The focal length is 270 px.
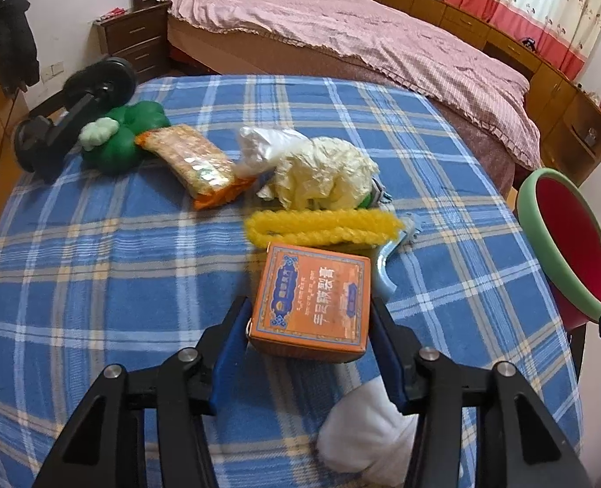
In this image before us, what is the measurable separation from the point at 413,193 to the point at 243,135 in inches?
6.05

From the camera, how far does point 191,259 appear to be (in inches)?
6.54

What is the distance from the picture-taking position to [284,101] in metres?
0.279

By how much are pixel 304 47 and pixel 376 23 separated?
0.604m

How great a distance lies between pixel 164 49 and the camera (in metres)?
1.204

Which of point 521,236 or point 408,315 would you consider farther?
point 521,236

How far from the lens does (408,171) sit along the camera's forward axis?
0.242 m

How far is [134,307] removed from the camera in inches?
5.64

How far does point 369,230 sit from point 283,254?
0.050 metres

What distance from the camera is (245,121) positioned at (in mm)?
251

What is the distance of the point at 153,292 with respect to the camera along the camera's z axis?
15.1 cm

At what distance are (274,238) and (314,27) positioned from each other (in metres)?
0.988

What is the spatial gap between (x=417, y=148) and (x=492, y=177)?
518 millimetres

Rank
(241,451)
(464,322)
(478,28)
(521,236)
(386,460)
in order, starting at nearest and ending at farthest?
(386,460)
(241,451)
(464,322)
(521,236)
(478,28)

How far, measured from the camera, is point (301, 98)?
0.944ft

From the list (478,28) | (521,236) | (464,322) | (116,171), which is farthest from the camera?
(478,28)

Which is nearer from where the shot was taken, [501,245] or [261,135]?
[261,135]

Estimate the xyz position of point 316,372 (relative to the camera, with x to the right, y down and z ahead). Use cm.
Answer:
(0.8, 7.3, 14.0)

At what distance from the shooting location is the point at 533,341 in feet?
0.515

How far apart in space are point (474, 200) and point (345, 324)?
0.223 m

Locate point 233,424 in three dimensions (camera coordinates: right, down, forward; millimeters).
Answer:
(-37, 97, 119)

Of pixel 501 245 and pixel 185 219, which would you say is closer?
pixel 185 219

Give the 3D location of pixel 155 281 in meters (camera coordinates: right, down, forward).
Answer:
(-0.093, 0.025, 0.154)
